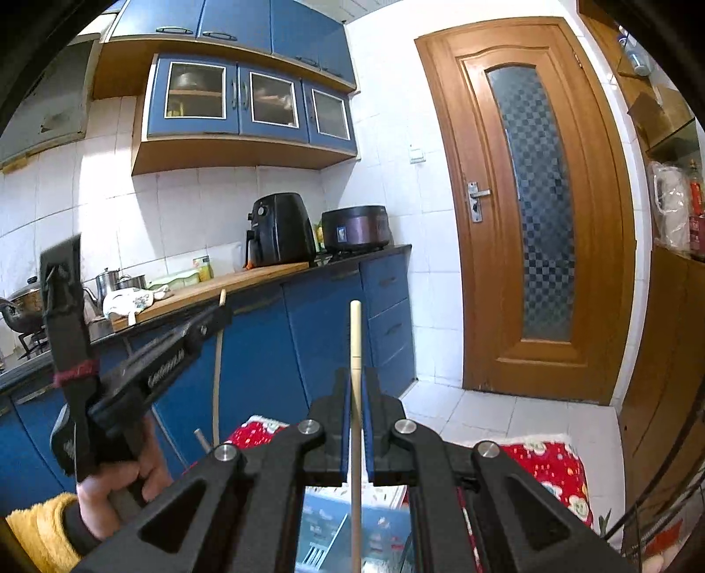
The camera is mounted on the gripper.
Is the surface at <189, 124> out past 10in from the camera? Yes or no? Yes.
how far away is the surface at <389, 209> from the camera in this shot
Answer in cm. Roughly 134cm from the viewpoint.
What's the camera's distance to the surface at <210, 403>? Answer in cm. About 60cm.
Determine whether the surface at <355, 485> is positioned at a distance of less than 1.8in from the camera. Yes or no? No.
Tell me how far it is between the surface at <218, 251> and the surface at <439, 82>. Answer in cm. That's roughly 132cm.
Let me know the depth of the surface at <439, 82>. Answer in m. Roughly 0.91m.
